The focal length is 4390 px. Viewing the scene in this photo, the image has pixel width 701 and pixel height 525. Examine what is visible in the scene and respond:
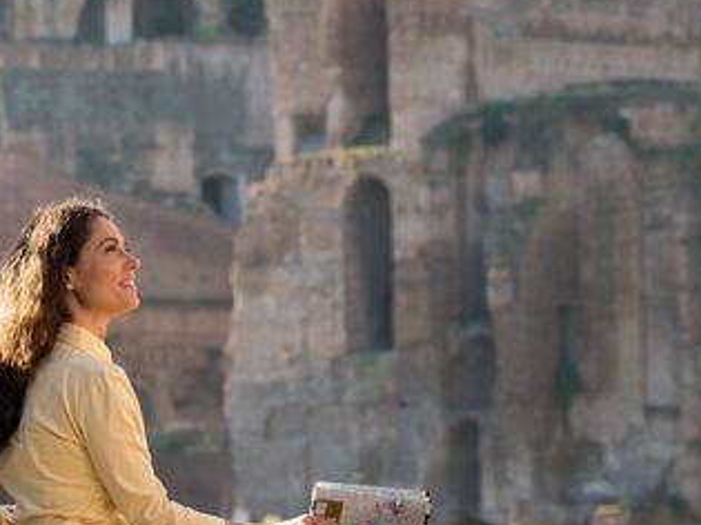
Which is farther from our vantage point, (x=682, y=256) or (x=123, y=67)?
(x=123, y=67)

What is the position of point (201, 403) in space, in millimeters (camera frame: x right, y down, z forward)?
(-1983, 1879, 58382)

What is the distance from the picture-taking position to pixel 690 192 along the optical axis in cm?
5339

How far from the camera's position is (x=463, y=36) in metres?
54.9

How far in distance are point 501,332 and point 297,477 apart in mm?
3000

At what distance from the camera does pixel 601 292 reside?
5327 centimetres

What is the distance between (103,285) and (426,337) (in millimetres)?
42782

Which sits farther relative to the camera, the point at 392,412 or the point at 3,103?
the point at 3,103

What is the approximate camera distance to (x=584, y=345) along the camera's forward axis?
53.0m

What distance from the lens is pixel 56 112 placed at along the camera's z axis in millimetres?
63284

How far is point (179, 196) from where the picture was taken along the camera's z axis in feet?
204

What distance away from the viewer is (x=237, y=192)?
64.4m

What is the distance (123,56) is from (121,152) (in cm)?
204

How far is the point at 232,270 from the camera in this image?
5645 cm

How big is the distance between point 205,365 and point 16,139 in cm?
551

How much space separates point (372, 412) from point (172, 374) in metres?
6.58

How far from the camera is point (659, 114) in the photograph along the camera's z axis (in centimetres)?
5344

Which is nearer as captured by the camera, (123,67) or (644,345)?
(644,345)

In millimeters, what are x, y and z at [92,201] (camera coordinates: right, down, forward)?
(-624, -148, 10609)

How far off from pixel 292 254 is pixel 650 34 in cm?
738

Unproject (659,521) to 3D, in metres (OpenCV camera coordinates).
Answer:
(3.57, 2.99, 50.78)
